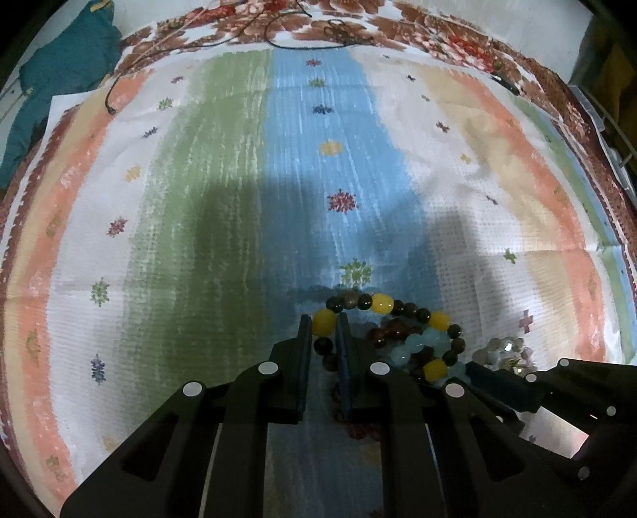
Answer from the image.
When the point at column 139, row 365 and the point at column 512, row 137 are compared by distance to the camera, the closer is the point at column 139, row 365.
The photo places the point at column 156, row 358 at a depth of 11.7 centimetres.
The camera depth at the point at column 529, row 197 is 19.8 centimetres.
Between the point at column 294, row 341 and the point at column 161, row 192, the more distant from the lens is the point at column 161, row 192.
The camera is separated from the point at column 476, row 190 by 18.7 centimetres.
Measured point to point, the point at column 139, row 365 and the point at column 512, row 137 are 49.6 centimetres apart.
